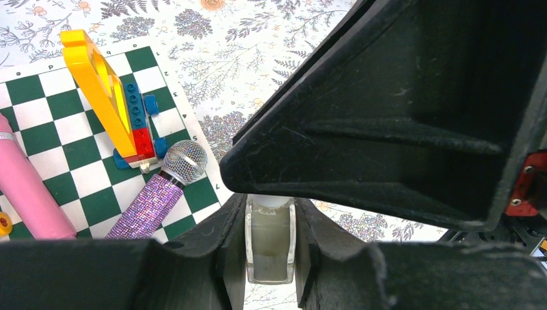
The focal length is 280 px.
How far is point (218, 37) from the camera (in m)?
0.448
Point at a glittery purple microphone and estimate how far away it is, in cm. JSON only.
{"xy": [185, 161], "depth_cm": 32.0}
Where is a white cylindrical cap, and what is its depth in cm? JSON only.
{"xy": [270, 201], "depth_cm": 11.1}
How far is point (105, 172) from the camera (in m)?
0.344
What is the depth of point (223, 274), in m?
0.068
